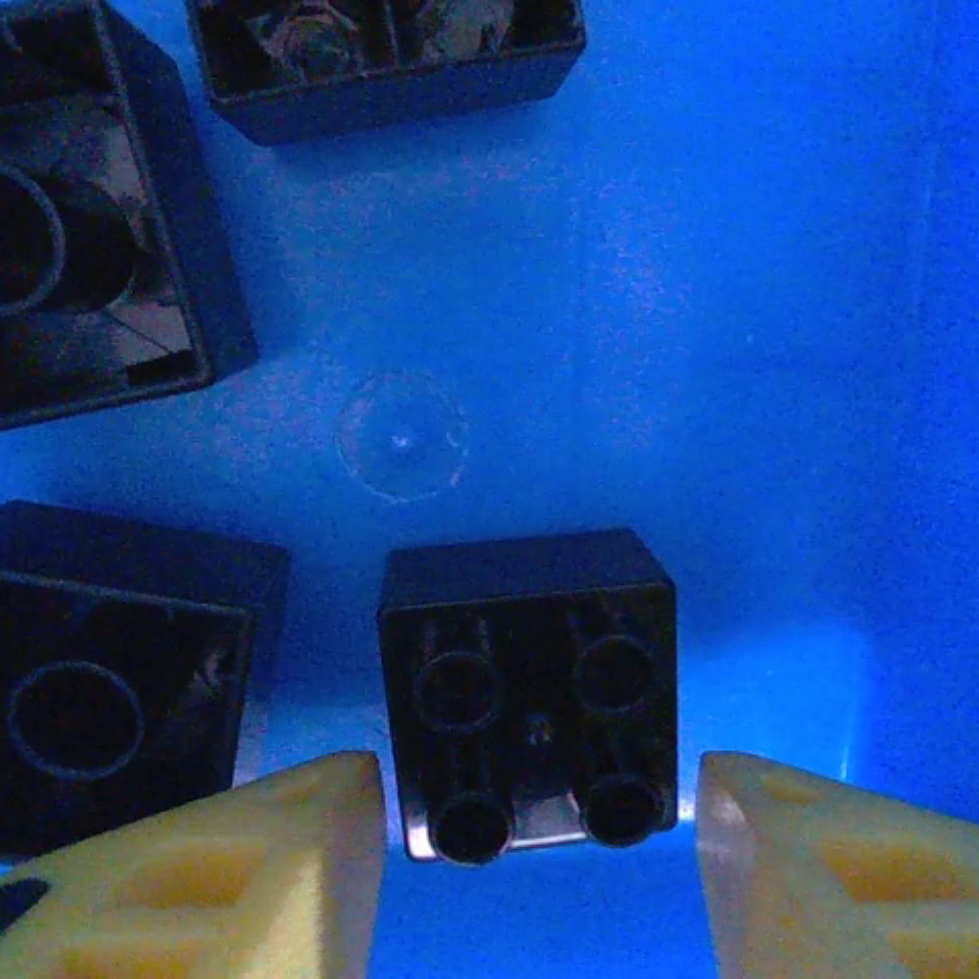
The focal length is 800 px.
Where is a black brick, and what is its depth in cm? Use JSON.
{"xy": [529, 663], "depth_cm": 8.8}
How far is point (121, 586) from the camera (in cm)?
7.8
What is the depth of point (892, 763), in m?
0.107
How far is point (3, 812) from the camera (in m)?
0.082
